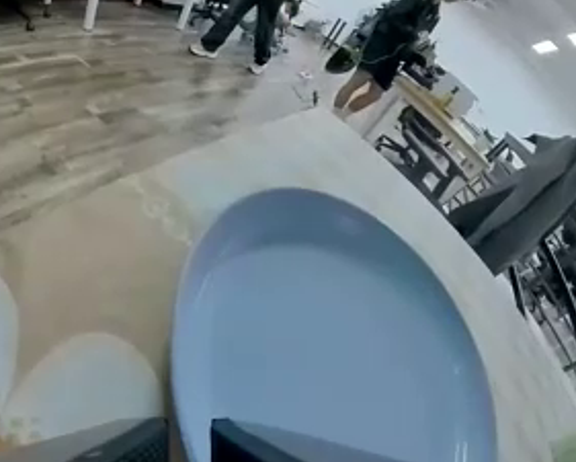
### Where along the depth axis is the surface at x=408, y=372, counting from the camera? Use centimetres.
I'd say 21.8 centimetres.

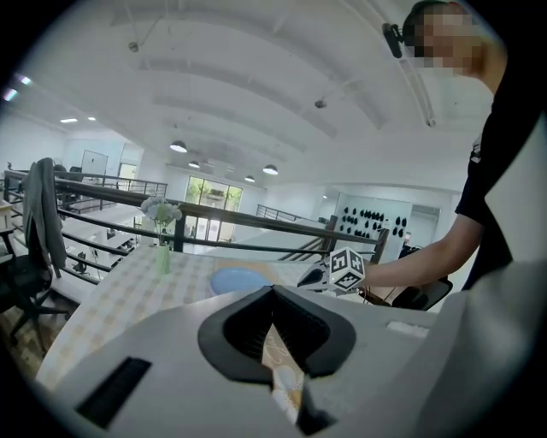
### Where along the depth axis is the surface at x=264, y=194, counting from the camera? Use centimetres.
I'd say 604.9 centimetres.

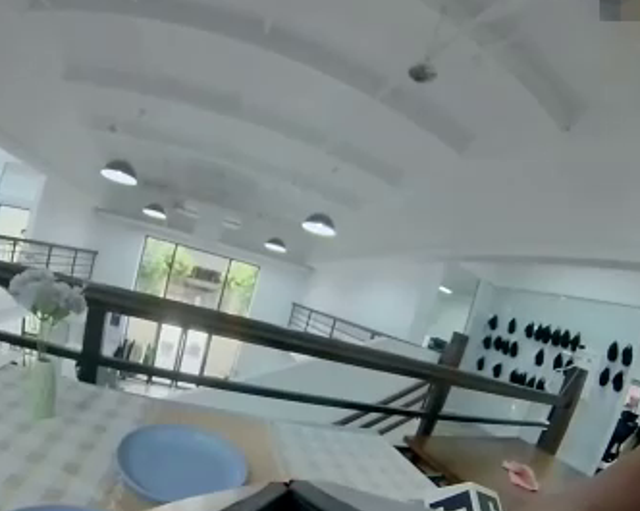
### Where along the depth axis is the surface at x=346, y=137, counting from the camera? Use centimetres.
I'd say 418.6 centimetres.

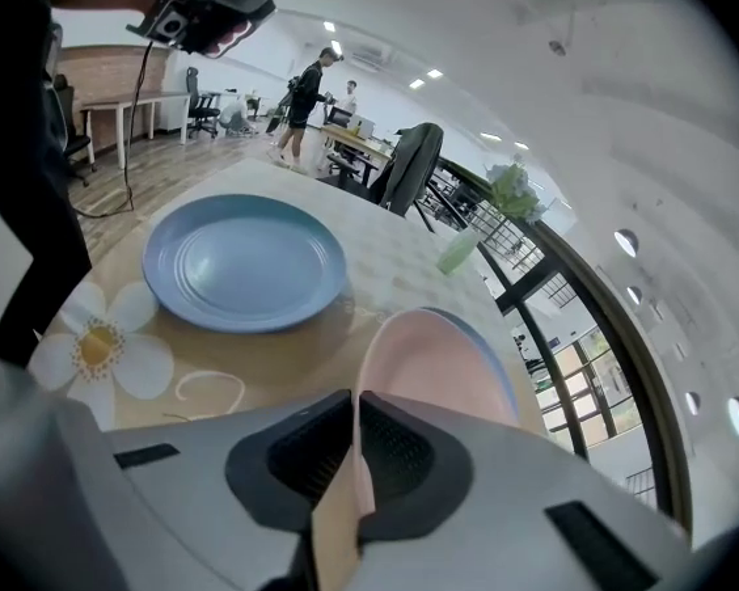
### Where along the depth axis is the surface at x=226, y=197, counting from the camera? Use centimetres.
I'd say 24.3 centimetres.

